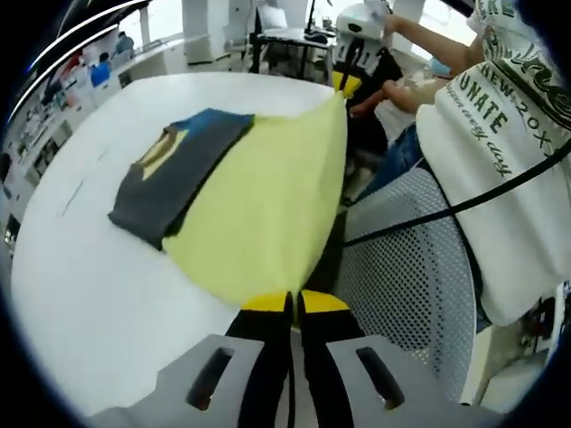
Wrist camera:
the surface at (235,59) z distance from camera: 99.3in
the surface at (436,123) depth (from camera): 4.9in
closer to viewer the surface at (413,187) vs the surface at (188,225): the surface at (413,187)
farthest of the surface at (271,304) and the surface at (175,299): the surface at (175,299)
